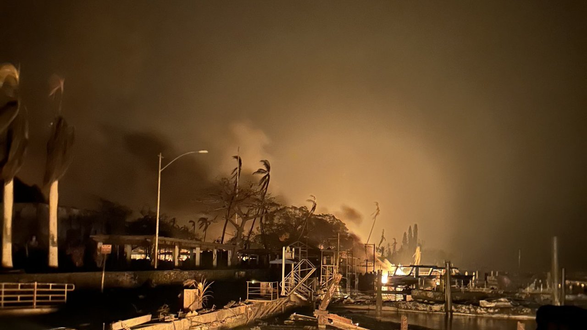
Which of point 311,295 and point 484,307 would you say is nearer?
point 311,295

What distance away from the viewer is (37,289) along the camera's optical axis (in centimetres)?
2195

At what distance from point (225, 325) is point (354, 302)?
77.5 ft

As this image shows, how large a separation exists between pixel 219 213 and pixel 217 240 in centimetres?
917

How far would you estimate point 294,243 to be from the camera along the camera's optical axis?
179ft

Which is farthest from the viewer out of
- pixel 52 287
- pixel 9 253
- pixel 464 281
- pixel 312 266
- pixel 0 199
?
pixel 464 281

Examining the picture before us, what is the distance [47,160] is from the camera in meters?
35.3

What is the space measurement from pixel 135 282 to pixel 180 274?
5.11 meters

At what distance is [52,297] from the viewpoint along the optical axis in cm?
2373

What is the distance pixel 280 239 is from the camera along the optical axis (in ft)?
259

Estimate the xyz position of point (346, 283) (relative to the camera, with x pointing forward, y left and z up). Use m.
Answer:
(61.06, -6.34, -14.30)

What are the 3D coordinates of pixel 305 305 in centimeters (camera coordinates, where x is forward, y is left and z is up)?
(4138, -99, -1153)

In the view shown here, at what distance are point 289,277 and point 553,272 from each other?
81.5 feet

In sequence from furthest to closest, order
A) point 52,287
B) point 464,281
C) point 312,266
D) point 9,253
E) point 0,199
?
point 464,281 > point 312,266 > point 0,199 > point 9,253 > point 52,287

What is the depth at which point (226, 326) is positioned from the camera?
88.7 ft

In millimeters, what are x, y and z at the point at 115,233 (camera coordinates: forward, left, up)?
(54000, 19010, -7364)

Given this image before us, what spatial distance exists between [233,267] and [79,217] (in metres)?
16.6

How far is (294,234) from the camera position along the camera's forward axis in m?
76.8

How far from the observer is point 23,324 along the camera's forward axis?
1927 cm

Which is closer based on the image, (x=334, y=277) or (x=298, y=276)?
(x=334, y=277)

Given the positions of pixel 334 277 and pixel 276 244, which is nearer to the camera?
pixel 334 277

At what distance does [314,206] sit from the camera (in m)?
78.2

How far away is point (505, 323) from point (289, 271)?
72.0 ft
